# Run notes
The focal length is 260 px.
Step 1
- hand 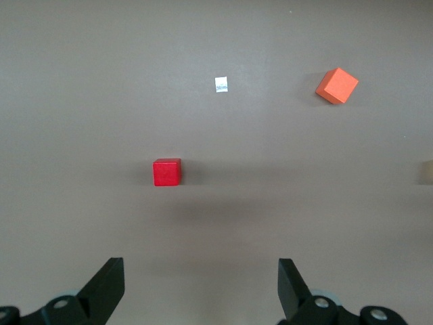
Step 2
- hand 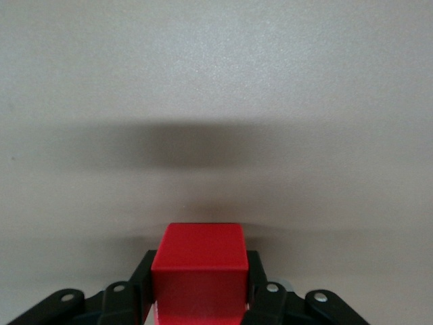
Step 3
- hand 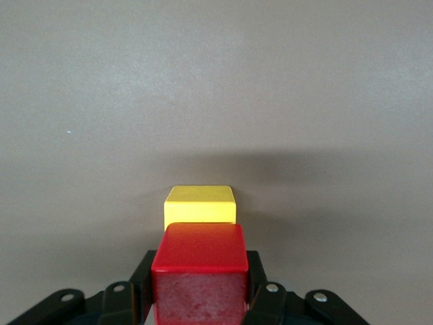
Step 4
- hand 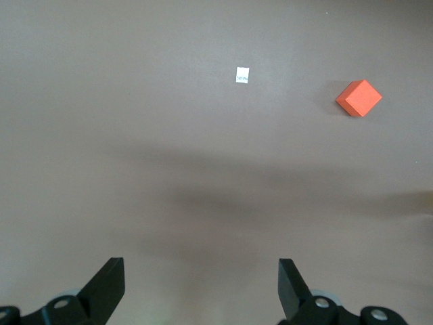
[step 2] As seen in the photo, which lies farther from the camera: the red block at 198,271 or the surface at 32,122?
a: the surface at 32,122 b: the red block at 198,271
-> a
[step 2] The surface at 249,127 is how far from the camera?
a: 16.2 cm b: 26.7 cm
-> a
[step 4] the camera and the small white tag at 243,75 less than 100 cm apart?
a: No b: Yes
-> b
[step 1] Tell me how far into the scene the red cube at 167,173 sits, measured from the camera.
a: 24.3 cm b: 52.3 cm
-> b
